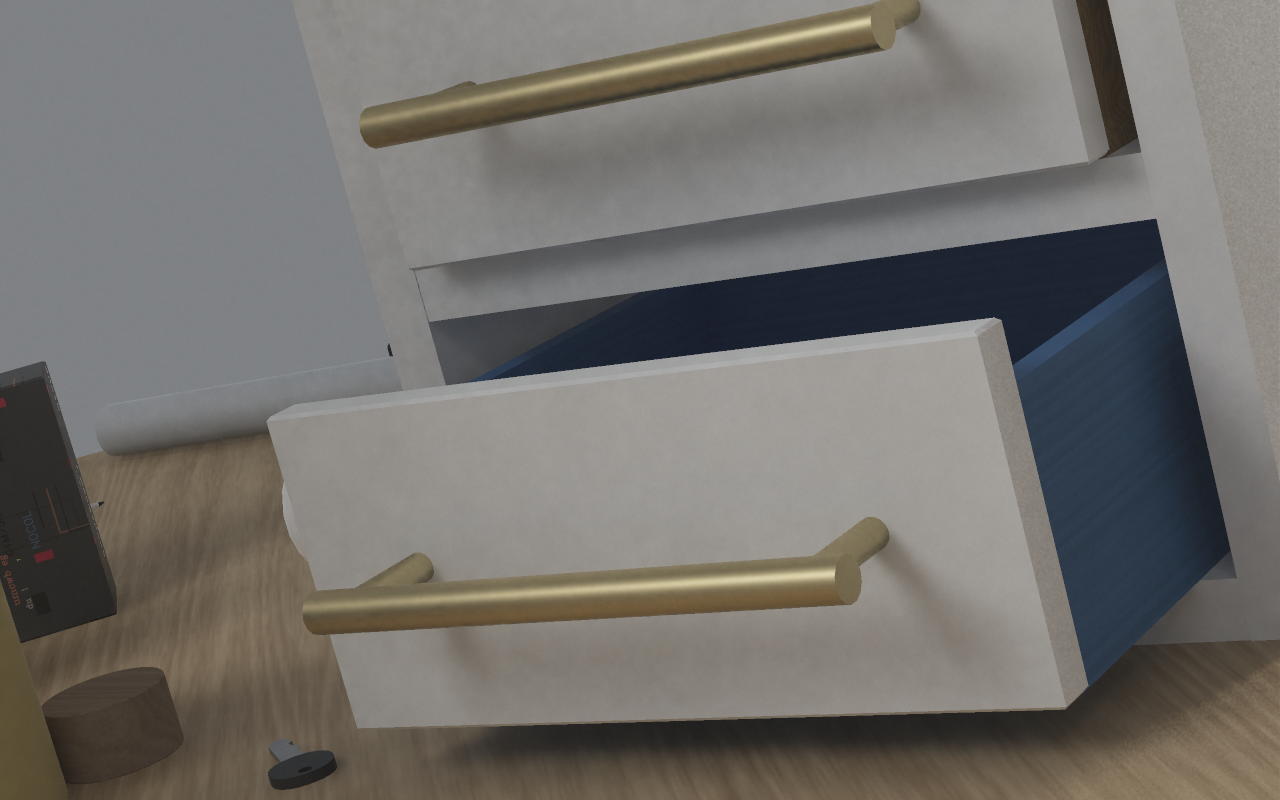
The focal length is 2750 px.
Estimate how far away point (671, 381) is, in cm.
63.3
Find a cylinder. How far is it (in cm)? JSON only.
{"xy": [113, 725], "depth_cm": 79.8}
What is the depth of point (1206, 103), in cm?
63.5
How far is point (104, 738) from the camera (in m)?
0.798
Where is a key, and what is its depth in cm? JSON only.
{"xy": [298, 765], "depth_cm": 75.6}
